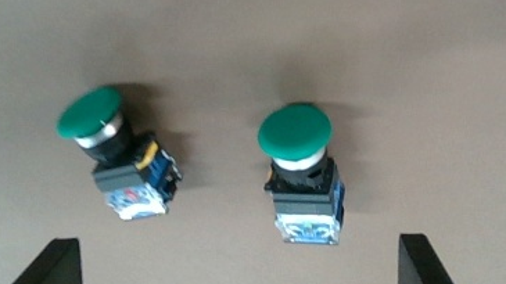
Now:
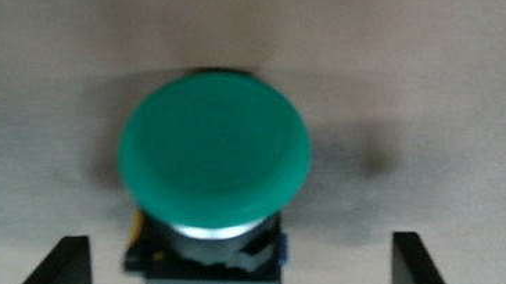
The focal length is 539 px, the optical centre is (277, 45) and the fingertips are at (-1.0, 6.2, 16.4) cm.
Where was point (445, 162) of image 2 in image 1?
[413, 144]
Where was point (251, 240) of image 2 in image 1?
[314, 172]
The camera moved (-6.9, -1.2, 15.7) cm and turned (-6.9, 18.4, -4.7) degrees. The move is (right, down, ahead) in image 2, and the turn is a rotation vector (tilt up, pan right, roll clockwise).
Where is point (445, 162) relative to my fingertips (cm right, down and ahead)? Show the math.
Match in image 1: (413, 144)
Lens distortion: small
Corrected for the turn = (413, 144) rotated by (6.9, -18.4, 4.7) degrees = (231, 79)
Shift in x = 231 - 445 = -214 px
Pixels from centre = 231 - 277 = -46 px
Depth = (focal length × move right - pixels from centre × move ahead) / shift = (539 × (-6.9) - (-46) × 15.7) / (-214) = (-3719.1 - (-722.2)) / (-214) = -2996.9 / (-214) = 14.0 cm
Right of the camera = (x - centre x) × depth / focal length = (445 - 277) × 14.0 / 539 = 4.4 cm
Down from the camera = (y - centre y) × depth / focal length = (162 - 45) × 14.0 / 539 = 3.0 cm
Offset = (right, down, depth) - fingertips = (4.4, 3.0, 14.0) - (-1.0, 6.2, 16.4) = (5.4, -3.2, -2.4) cm
Between the fingers? no
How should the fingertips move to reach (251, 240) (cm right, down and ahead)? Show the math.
Match in image 1: (314, 172)
Lens distortion: small
Corrected for the turn = (314, 172) rotated by (6.9, -18.4, 4.7) degrees = (131, 103)
Shift in y = 103 - 240 = -137 px
Pixels from centre = 103 - 45 = 58 px
Depth = (focal length × move down - pixels from centre × move ahead) / shift = (539 × (-1.2) - 58 × 15.7) / (-137) = (-646.8 - 910.6) / (-137) = -1557.4 / (-137) = 11.4 cm
Right of the camera = (x - centre x) × depth / focal length = (251 - 277) × 11.4 / 539 = -0.5 cm
Down from the camera = (y - centre y) × depth / focal length = (240 - 45) × 11.4 / 539 = 4.1 cm
Offset = (right, down, depth) - fingertips = (-0.5, 4.1, 11.4) - (-1.0, 6.2, 16.4) = (0.5, -2.1, -5.0) cm
Between the fingers? no
